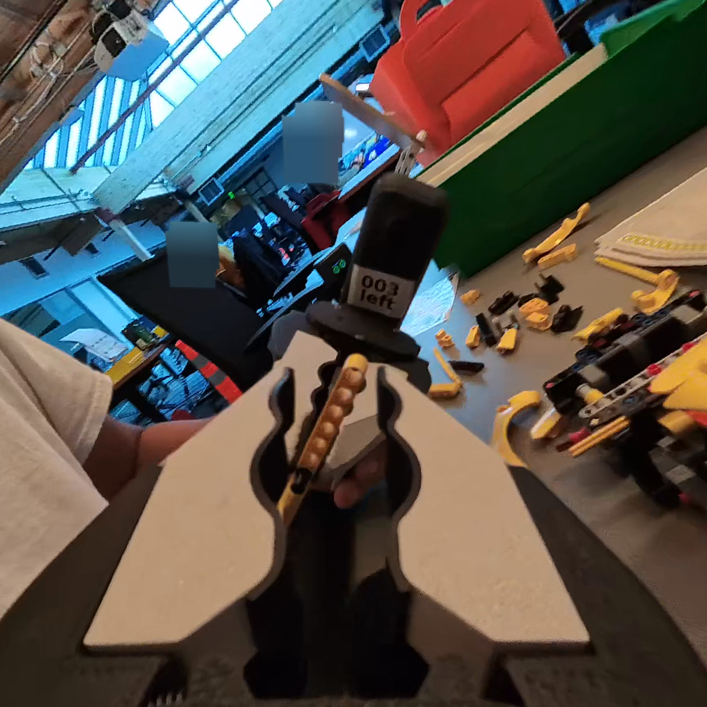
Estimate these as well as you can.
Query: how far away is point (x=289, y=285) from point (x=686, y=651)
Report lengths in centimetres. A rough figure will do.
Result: 147cm
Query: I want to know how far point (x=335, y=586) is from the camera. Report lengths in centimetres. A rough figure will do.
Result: 23cm
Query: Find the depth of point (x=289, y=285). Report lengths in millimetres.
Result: 1483mm
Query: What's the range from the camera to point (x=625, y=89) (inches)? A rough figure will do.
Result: 18in
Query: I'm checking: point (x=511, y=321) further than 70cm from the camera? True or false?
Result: false
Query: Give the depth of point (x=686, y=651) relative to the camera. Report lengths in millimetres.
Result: 57mm
